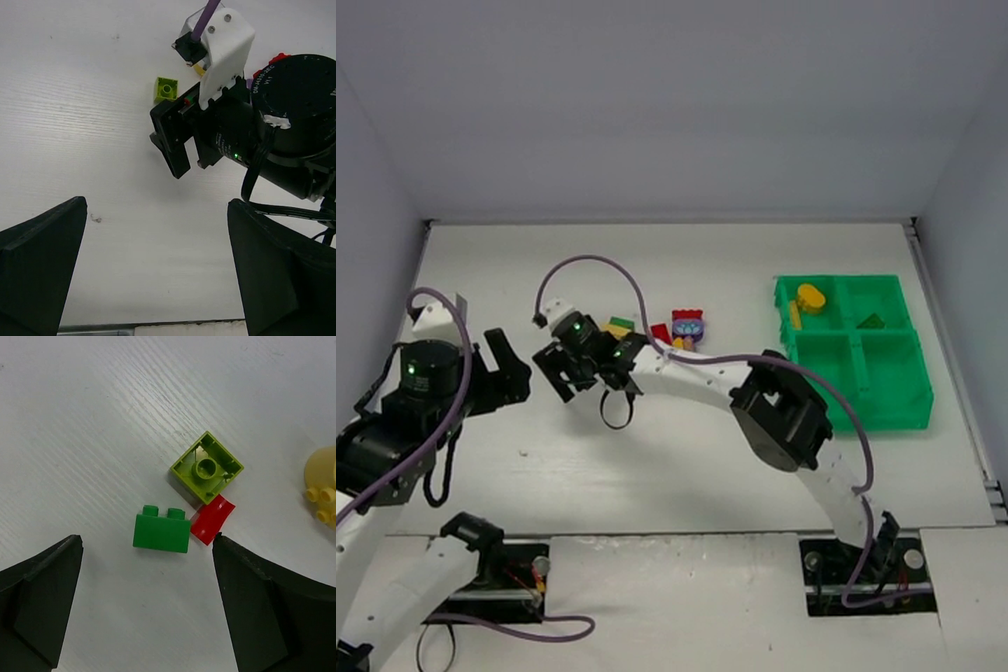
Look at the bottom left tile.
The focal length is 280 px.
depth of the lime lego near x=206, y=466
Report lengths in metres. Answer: The lime lego near x=206, y=466 sits about 0.170 metres away.
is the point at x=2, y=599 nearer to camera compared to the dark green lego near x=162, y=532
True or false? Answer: true
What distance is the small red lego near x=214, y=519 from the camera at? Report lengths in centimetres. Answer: 17.7 centimetres or so.
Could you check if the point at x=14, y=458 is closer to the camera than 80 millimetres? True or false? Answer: false
